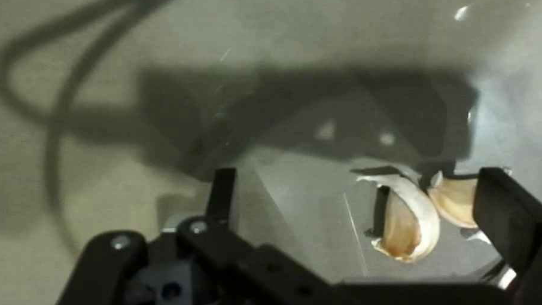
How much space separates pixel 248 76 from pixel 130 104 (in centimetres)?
4.7

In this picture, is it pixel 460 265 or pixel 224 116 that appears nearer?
pixel 224 116

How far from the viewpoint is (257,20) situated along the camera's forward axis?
0.16 m

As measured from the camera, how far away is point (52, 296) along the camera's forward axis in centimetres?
20.5

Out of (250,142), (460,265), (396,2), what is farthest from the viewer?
(460,265)

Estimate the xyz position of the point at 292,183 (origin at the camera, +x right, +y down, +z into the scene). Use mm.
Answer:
(9, 13, 183)

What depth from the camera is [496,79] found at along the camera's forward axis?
0.17 m

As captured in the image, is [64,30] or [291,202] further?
[291,202]

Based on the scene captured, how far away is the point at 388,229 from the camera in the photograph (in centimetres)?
18.7

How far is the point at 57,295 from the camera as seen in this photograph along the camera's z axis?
0.20 m

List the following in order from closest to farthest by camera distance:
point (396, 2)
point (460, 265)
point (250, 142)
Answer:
point (396, 2)
point (250, 142)
point (460, 265)

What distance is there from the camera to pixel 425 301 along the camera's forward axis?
9.1cm

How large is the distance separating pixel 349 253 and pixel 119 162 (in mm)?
106

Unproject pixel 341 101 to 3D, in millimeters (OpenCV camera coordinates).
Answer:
(28, -20, 169)

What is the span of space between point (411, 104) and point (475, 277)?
3.52 inches

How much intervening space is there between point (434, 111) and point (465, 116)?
1.2 centimetres

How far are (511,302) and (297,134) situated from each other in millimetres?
103

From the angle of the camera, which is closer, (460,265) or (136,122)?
(136,122)

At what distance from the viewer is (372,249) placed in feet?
0.64

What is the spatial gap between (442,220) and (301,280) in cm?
12.1

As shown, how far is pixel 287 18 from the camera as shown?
0.16 meters

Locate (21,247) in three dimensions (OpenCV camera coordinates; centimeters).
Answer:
(-11.0, 4.2, 19.6)

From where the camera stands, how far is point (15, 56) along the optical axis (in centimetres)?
16.5
